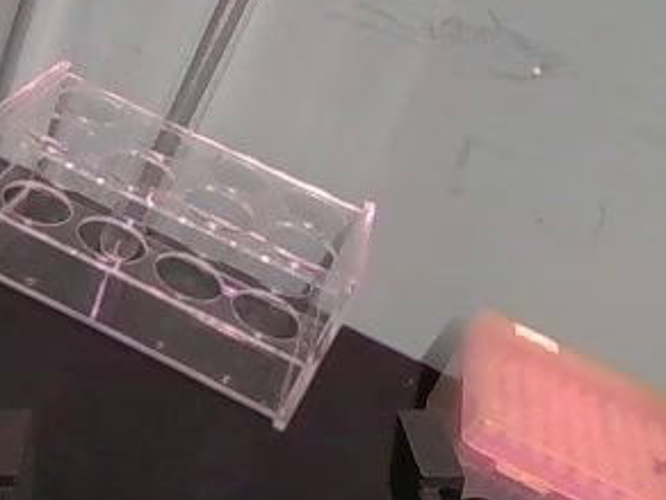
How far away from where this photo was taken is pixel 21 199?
1.295ft

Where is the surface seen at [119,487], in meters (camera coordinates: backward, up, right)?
(-0.310, -0.082, -0.073)

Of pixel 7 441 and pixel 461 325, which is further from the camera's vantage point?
pixel 461 325

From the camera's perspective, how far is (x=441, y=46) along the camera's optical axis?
0.382 meters

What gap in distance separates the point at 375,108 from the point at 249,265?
9.9 centimetres

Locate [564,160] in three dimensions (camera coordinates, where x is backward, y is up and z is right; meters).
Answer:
(-0.398, 0.038, 0.096)

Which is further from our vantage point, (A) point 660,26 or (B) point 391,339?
(B) point 391,339

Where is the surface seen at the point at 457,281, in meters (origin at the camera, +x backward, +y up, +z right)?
(-0.431, -0.014, 0.055)

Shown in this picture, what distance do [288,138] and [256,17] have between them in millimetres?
57

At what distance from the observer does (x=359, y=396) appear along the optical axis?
411 mm

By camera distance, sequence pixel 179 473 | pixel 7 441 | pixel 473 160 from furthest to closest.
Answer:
pixel 473 160 > pixel 179 473 > pixel 7 441

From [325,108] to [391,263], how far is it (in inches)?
3.18

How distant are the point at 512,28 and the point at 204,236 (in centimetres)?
16.9

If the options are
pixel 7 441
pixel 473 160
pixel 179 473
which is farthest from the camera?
pixel 473 160

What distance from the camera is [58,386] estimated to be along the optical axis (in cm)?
33.0

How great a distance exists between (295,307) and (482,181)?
4.05 inches

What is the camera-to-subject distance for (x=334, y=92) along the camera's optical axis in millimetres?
397

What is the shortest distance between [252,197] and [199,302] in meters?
0.056

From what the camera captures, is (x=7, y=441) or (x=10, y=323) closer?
(x=7, y=441)

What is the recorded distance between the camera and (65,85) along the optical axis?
1.287ft

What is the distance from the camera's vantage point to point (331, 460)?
0.371m

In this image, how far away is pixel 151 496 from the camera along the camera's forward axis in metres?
0.314

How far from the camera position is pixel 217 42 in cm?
39.3
